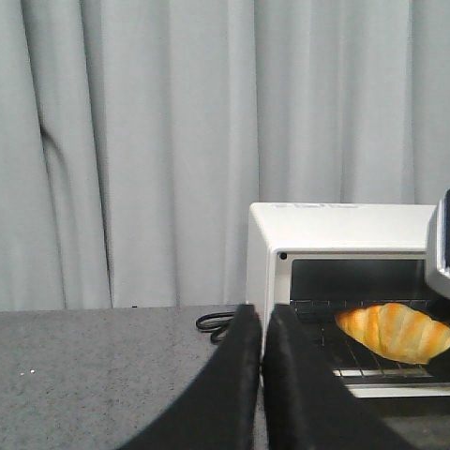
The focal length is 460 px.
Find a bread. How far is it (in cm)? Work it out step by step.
Position in the image: (402, 335)
Edge pixels: (382, 355), (406, 306)
Size in the image = √((406 - 382)² + (355 - 306)²) = 55 px
Actual size ≈ 6.1 cm
Distance from the camera = focal length · actual size / size in the image = 460 · 6.1 / 55 = 51.0 cm
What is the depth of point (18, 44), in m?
0.649
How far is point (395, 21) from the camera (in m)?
0.730
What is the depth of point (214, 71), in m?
0.711
